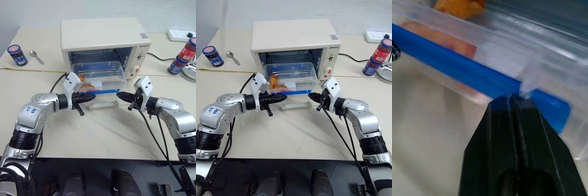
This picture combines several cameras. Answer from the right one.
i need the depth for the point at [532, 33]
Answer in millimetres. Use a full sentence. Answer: The z-distance from the camera to the point at [532, 33] is 243 millimetres.
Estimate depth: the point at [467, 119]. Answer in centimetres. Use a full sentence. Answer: The point at [467, 119] sits 20.1 centimetres from the camera.
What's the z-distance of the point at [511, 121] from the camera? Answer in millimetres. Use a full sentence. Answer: The point at [511, 121] appears at a camera distance of 73 millimetres.
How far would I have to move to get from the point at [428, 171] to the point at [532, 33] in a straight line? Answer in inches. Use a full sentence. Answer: Between the point at [428, 171] and the point at [532, 33], the distance is 7.0 inches.
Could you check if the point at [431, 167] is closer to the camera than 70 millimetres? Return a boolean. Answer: false
